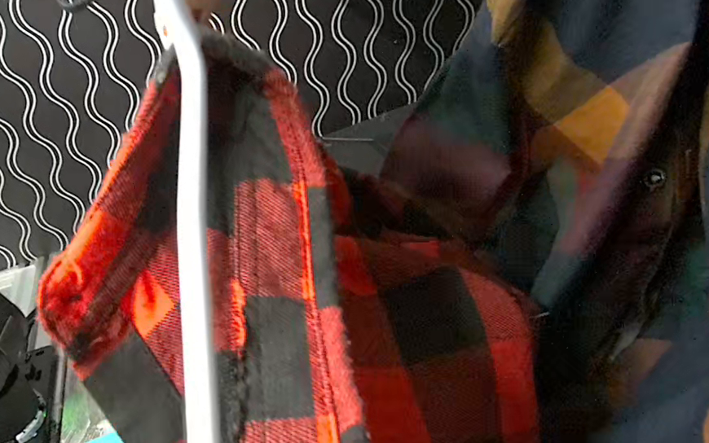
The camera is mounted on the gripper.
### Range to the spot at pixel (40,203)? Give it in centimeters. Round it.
69 centimeters.

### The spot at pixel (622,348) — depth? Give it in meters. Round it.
0.42 meters.

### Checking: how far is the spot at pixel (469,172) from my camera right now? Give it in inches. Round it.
15 inches.

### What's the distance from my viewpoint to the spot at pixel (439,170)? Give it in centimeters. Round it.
39 centimeters.

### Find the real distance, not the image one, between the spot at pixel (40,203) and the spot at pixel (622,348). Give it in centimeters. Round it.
68 centimeters.

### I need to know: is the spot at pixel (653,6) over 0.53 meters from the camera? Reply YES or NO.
NO.

